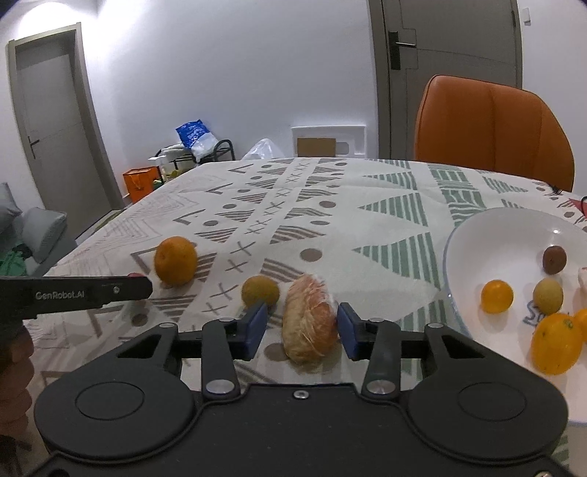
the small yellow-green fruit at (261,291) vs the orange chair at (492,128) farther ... the orange chair
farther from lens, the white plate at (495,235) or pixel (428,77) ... pixel (428,77)
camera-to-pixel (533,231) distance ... 0.185m
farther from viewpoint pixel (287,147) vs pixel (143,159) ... pixel (143,159)
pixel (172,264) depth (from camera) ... 0.211m
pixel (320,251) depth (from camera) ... 0.238m
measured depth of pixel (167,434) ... 0.038m
